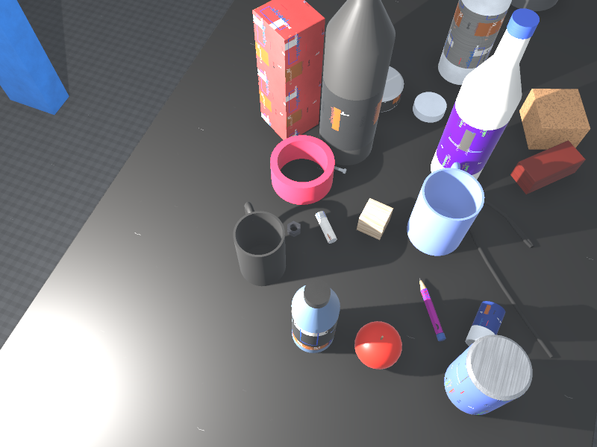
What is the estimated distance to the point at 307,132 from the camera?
893 millimetres

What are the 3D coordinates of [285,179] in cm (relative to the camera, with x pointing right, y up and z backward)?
(-1.9, 6.6, -79.2)

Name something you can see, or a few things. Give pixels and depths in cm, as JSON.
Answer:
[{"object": "pencil", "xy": [432, 312], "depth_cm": 73.6}, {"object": "battery", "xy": [326, 227], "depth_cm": 79.3}]

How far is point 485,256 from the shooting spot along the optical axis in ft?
2.563

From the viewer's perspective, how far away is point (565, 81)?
950 millimetres

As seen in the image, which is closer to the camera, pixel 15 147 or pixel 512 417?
pixel 512 417

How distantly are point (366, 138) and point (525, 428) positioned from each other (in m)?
0.450

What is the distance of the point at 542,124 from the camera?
2.732ft

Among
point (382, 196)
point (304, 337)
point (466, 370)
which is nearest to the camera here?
point (466, 370)

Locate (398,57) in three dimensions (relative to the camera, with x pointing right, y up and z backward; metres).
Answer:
(0.183, 0.302, -0.975)

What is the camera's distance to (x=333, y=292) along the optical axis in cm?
64.0

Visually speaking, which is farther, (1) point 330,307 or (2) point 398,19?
(2) point 398,19

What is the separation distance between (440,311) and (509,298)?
9.9 centimetres

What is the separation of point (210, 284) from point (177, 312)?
0.058 meters

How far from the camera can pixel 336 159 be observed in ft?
2.801

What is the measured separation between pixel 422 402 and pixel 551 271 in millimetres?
278

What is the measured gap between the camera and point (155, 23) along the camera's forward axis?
1.968 meters

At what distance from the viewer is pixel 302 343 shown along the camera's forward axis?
0.693 m
